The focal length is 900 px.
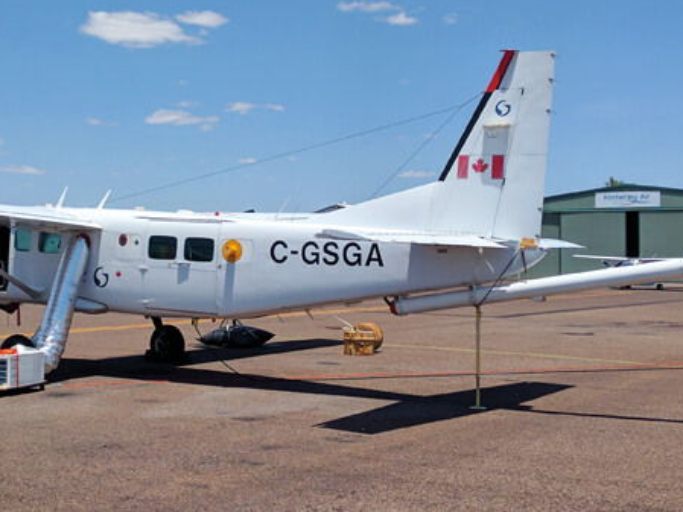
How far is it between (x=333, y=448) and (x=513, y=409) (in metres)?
3.78

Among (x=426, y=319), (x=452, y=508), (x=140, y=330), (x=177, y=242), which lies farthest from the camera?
(x=426, y=319)

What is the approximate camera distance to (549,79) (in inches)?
499

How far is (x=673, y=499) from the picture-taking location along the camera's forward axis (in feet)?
26.3

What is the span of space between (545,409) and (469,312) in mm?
20902

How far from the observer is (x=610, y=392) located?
1431 centimetres

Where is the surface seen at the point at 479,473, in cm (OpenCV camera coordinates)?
(128, 204, 870)

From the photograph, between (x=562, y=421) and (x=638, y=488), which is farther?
(x=562, y=421)

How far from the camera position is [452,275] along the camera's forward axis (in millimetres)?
12961

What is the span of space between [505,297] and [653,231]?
173 ft

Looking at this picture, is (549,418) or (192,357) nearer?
(549,418)

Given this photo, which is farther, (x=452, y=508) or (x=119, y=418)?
(x=119, y=418)

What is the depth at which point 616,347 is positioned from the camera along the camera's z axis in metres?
21.6

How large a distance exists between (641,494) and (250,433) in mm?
4257

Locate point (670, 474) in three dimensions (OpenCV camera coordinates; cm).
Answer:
(305, 205, 892)

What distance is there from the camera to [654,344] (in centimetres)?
2256

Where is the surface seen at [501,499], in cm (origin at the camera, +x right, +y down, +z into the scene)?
(132, 204, 779)

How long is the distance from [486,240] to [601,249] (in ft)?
177

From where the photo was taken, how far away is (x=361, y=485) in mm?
8099

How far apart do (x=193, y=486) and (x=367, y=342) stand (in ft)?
26.5

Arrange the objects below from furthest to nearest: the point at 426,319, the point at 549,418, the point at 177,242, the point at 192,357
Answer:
1. the point at 426,319
2. the point at 192,357
3. the point at 177,242
4. the point at 549,418

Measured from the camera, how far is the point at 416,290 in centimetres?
1311

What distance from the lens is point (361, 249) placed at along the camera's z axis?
13236mm
